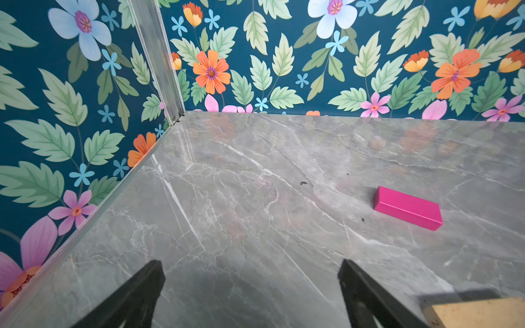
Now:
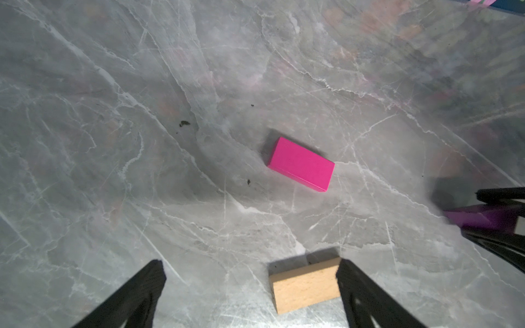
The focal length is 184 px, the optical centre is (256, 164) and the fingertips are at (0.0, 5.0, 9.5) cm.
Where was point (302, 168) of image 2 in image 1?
[411, 206]
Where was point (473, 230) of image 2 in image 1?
out of view
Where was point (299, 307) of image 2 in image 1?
out of view
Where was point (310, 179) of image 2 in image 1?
[423, 214]
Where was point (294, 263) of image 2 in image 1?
[446, 300]
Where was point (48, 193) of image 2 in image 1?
[220, 218]
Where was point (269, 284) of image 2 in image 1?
[426, 318]
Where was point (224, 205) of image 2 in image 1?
[347, 235]
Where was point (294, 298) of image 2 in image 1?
out of view
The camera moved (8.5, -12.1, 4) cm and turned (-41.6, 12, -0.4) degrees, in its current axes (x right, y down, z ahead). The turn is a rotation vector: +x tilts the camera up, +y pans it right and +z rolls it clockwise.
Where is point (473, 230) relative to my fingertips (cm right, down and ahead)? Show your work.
Match in image 1: out of view, so can't triangulate
Depth by eye ≈ 17.2 cm
Right of the camera ≈ 20.5 cm
Down from the camera ≈ 5.7 cm
Offset = (right, down, depth) - fingertips = (20.5, 5.7, 17.2) - (0.0, 5.0, 9.5) = (20.5, 0.7, 7.7) cm
Is that point where the fingertips would close? no
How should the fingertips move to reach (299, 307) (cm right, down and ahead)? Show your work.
Match in image 1: out of view, so can't triangulate
Depth by eye ≈ 16.0 cm
Right of the camera ≈ 3.8 cm
Down from the camera ≈ 11.6 cm
Offset = (right, down, depth) - fingertips = (3.8, 11.6, 16.0) - (0.0, 5.0, 9.5) = (3.8, 6.6, 6.5) cm
Is that point where the fingertips would close? no
